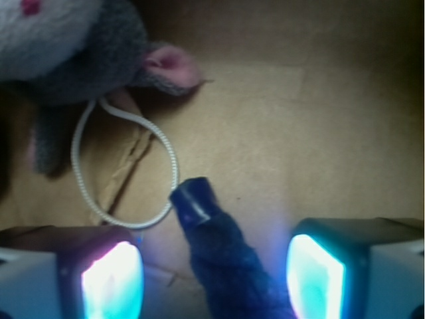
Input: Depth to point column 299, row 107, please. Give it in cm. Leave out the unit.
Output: 7
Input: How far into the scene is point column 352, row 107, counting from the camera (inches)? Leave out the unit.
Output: 3
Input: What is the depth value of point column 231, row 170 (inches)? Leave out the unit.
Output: 3
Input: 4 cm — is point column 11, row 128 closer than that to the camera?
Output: no
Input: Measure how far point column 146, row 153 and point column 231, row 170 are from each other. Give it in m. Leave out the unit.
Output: 0.03
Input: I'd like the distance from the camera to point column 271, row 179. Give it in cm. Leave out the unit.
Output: 7
